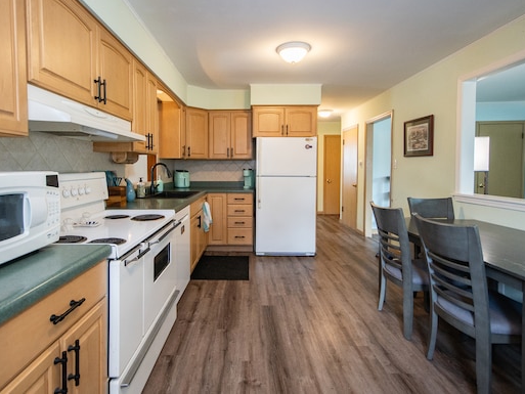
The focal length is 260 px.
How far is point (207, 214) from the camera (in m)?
3.283
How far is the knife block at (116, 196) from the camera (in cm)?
231.4
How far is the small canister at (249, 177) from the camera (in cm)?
415.2
